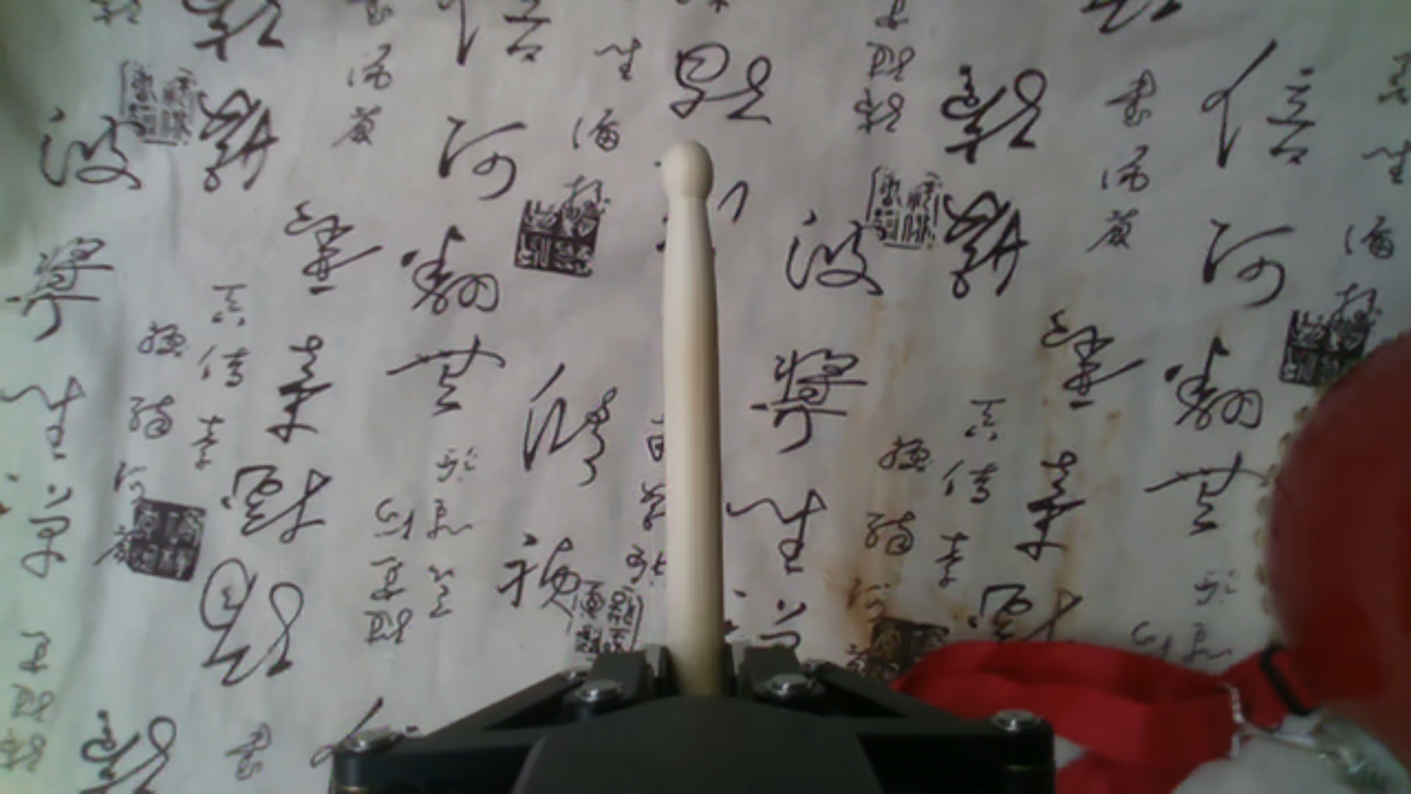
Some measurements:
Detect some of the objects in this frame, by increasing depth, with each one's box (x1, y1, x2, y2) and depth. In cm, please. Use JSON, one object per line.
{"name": "red drum", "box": [1265, 333, 1411, 768], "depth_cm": 31.5}
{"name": "red strap", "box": [895, 642, 1288, 794], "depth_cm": 36.5}

